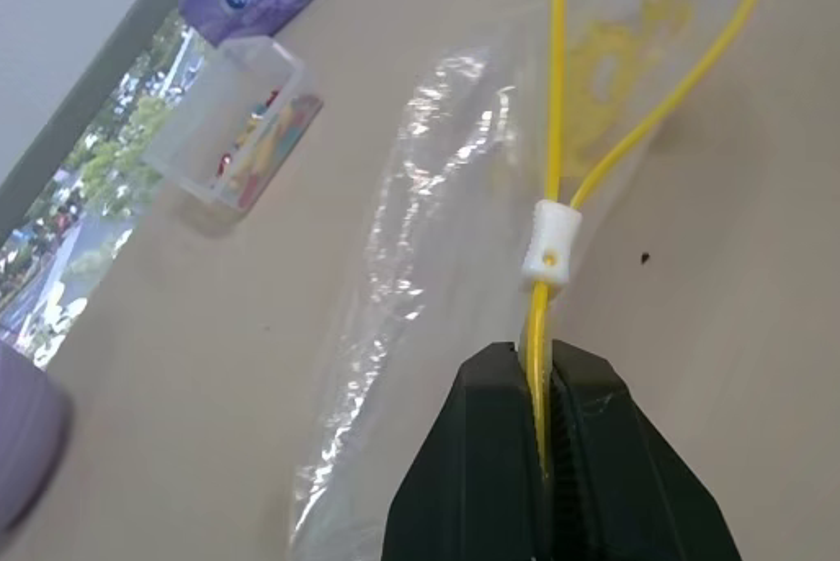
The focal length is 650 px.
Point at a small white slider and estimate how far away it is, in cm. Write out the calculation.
Location: (548, 262)
Edges: (544, 281), (560, 204)
Span in the image = sqrt((560 - 544)^2 + (281 - 204)^2) = 79 px
Real span: about 1.1 cm
Depth = focal length * real span / span in the image = 650 * 1.1 / 79 = 9.1 cm
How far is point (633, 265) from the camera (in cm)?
16.3
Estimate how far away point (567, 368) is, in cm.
8.1
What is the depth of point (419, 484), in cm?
6.8
